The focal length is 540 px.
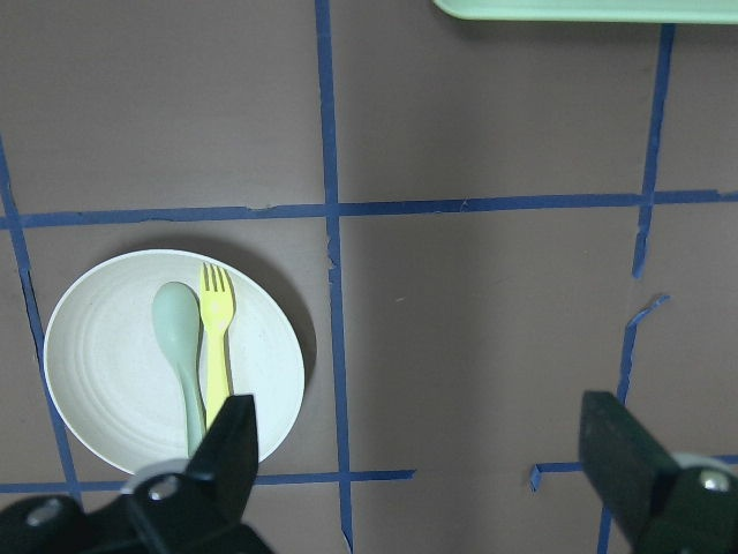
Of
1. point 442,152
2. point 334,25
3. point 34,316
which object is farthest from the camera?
point 34,316

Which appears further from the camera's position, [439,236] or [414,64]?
[439,236]

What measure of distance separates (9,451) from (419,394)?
0.354 metres

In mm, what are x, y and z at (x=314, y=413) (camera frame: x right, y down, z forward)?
(-54, 117, 456)

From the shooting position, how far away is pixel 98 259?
415mm

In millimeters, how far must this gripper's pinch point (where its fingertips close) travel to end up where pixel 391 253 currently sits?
264

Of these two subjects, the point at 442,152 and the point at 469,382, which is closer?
the point at 442,152

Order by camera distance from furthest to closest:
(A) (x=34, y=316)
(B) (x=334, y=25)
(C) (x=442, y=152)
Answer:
1. (A) (x=34, y=316)
2. (C) (x=442, y=152)
3. (B) (x=334, y=25)

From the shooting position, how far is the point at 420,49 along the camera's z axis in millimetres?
376

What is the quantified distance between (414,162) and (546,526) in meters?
0.353

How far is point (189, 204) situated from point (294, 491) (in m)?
0.263

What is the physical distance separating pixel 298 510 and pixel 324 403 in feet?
0.363

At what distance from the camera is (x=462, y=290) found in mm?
427

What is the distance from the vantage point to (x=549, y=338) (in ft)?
1.446

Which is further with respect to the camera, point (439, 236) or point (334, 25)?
point (439, 236)

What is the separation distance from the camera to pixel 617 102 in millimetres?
389

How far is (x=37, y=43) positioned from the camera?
1.208 feet

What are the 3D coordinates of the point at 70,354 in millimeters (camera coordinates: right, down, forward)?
(-243, 63, 425)

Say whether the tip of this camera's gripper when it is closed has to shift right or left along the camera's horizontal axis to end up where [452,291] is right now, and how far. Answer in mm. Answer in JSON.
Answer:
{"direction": "right", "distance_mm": 47}

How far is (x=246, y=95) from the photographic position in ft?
1.252

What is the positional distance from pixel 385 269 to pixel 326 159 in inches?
3.72

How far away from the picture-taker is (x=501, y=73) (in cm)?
38.2

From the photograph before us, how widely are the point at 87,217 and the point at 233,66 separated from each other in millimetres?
158

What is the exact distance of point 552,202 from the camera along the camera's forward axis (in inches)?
16.09

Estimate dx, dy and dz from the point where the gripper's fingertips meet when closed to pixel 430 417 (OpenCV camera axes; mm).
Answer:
(33, 82, 300)

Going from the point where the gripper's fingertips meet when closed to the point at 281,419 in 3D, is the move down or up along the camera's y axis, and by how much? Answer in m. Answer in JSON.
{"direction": "down", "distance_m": 0.077}

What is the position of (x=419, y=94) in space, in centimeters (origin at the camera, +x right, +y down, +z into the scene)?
(2.9, -12.9, 38.4)
